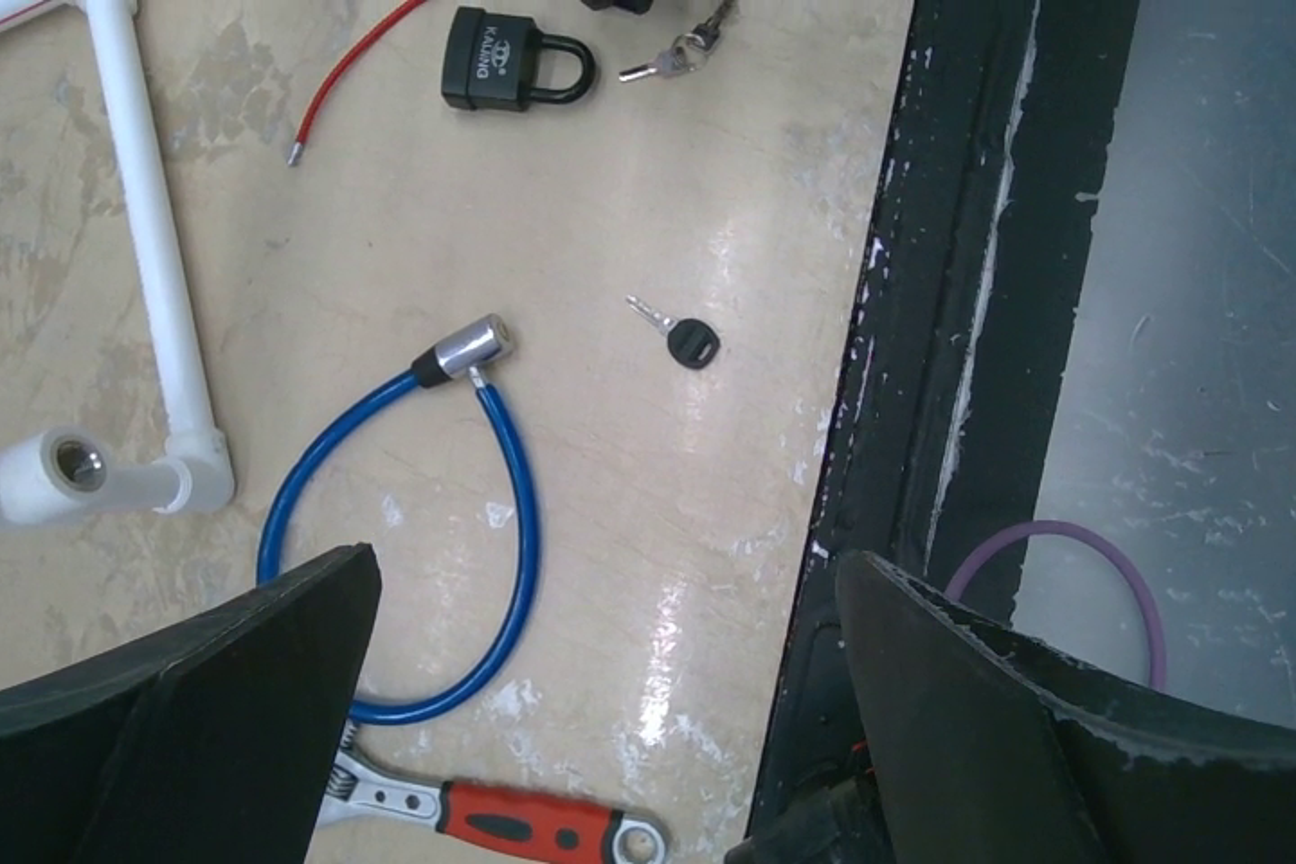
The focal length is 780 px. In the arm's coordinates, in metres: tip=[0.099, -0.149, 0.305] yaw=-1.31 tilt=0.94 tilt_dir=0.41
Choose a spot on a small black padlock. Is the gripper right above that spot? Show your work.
Small black padlock: at (497, 44)
Going straight down, the gripper lands at: (728, 522)
Gap right in the picture ≈ -0.131 m
Gap up in the picture ≈ 0.279 m
Picture right, in the arm's axes = (cos(yaw), sin(yaw)) = (cos(-1.31), sin(-1.31)) = (0.258, -0.966)
Picture up, in the arm's axes = (-sin(yaw), cos(yaw)) = (0.966, 0.258)
Move = gap right · picture right + gap up · picture up = -0.131 · (0.258, -0.966) + 0.279 · (0.966, 0.258) = (0.236, 0.199) m
New position = tip + move = (0.099, -0.149) + (0.236, 0.199) = (0.335, 0.050) m
Distance to move = √(0.236² + 0.199²) = 0.309 m
Lined up (within 0.02 m)? 0.309 ≥ 0.02, so no
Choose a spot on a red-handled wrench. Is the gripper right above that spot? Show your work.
Red-handled wrench: at (551, 828)
Going straight down, the gripper lands at: (728, 522)
Gap right in the picture ≈ -0.099 m
Gap up in the picture ≈ -0.172 m
Picture right, in the arm's axes = (cos(yaw), sin(yaw)) = (cos(-1.31), sin(-1.31)) = (0.258, -0.966)
Picture up, in the arm's axes = (-sin(yaw), cos(yaw)) = (0.966, 0.258)
Move = gap right · picture right + gap up · picture up = -0.099 · (0.258, -0.966) + (-0.172) · (0.966, 0.258) = (-0.192, 0.051) m
New position = tip + move = (0.099, -0.149) + (-0.192, 0.051) = (-0.093, -0.098) m
Distance to move = √((-0.192)² + 0.051²) = 0.199 m
Lined up (within 0.02 m)? 0.199 ≥ 0.02, so no
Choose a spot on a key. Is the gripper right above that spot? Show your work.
Key: at (693, 342)
Going straight down, the gripper lands at: (728, 522)
Gap right in the picture ≈ -0.018 m
Gap up in the picture ≈ 0.102 m
Picture right, in the arm's axes = (cos(yaw), sin(yaw)) = (cos(-1.31), sin(-1.31)) = (0.258, -0.966)
Picture up, in the arm's axes = (-sin(yaw), cos(yaw)) = (0.966, 0.258)
Move = gap right · picture right + gap up · picture up = -0.018 · (0.258, -0.966) + 0.102 · (0.966, 0.258) = (0.094, 0.044) m
New position = tip + move = (0.099, -0.149) + (0.094, 0.044) = (0.193, -0.105) m
Distance to move = √(0.094² + 0.044²) = 0.104 m
Lined up (within 0.02 m)? 0.104 ≥ 0.02, so no
